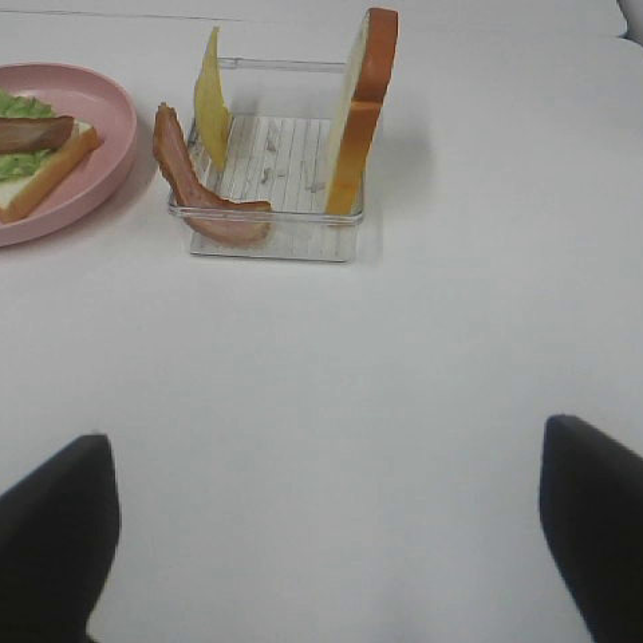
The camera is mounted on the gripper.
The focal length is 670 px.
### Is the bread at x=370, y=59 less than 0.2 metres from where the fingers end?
no

